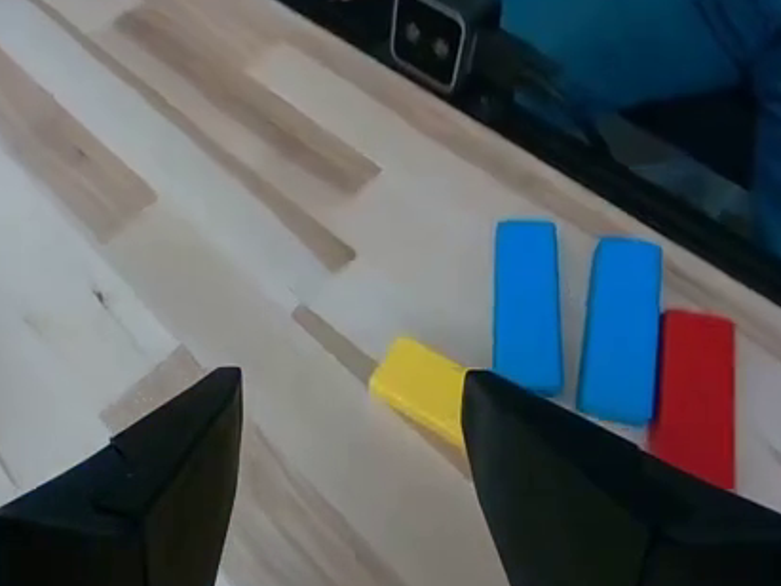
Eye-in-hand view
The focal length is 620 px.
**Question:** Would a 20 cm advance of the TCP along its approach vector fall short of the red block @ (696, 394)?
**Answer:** No.

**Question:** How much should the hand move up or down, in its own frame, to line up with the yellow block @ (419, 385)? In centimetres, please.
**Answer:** down: 6.0

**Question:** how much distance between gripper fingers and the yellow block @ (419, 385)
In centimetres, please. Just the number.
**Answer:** 13.4

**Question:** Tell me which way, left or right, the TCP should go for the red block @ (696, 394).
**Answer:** right

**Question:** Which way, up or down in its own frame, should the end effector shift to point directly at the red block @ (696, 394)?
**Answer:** down

